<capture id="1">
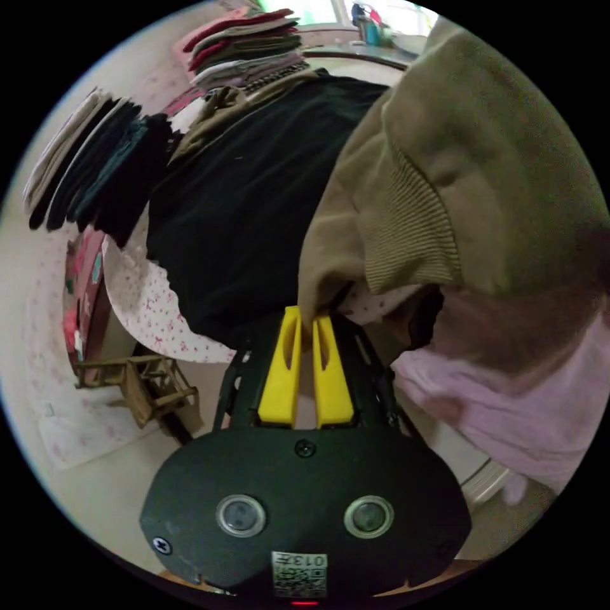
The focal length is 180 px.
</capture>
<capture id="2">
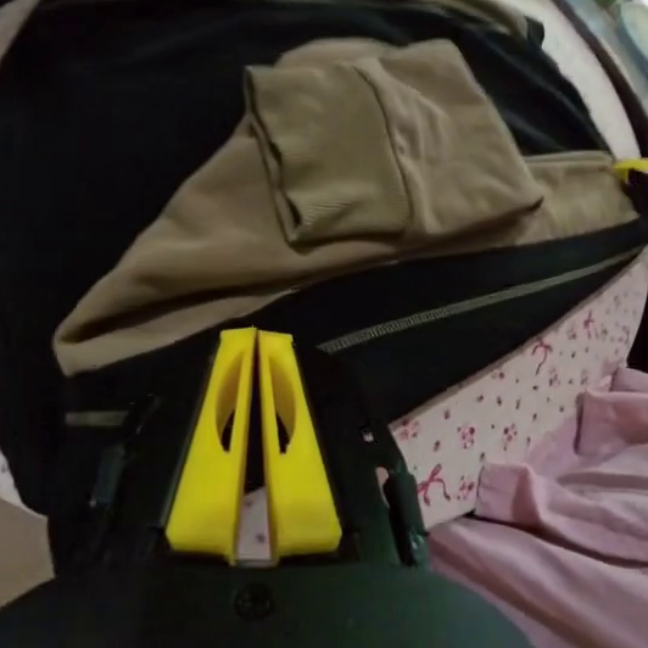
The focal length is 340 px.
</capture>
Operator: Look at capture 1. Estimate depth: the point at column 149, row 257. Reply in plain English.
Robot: The distance between the camera and the point at column 149, row 257 comes out to 0.294 m.
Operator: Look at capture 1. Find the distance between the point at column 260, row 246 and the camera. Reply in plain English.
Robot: The distance between the lens and the point at column 260, row 246 is 0.238 m.
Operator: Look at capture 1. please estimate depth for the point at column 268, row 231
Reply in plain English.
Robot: The estimated depth of the point at column 268, row 231 from the camera is 0.237 m.
